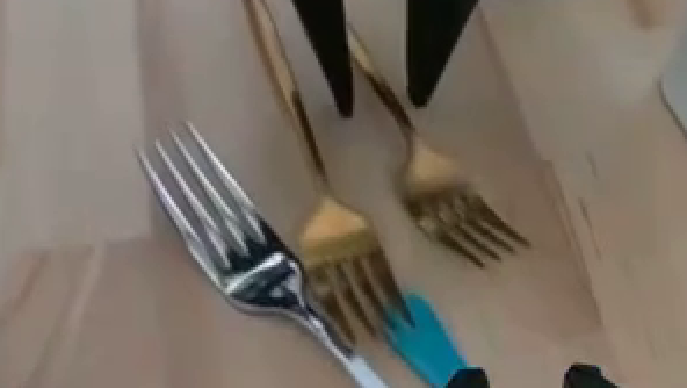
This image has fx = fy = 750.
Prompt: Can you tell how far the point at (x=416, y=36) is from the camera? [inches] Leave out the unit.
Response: 11.2

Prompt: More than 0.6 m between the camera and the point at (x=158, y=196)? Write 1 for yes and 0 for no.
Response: 0

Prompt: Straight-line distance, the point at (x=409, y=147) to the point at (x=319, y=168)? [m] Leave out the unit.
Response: 0.035

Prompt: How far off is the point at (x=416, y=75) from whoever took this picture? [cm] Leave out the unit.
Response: 28.8

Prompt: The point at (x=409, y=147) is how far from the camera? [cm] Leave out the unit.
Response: 28.0

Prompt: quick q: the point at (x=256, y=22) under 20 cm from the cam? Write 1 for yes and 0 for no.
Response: 0

